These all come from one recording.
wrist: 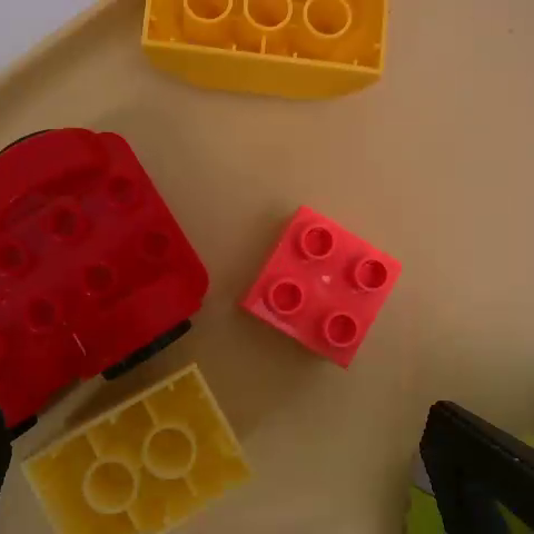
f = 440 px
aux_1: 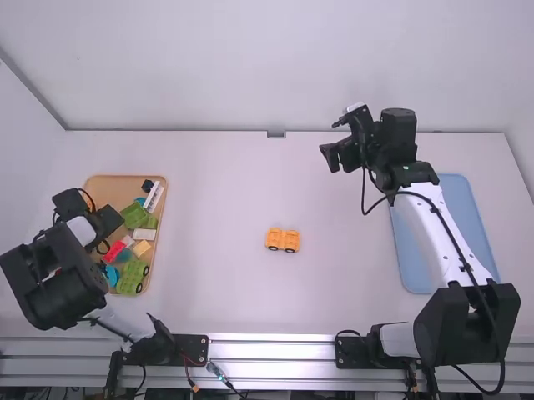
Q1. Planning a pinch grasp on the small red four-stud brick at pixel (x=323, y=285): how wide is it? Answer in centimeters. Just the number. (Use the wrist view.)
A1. 3.3

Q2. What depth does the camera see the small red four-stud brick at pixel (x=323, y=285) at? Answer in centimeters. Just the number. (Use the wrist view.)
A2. 11.5

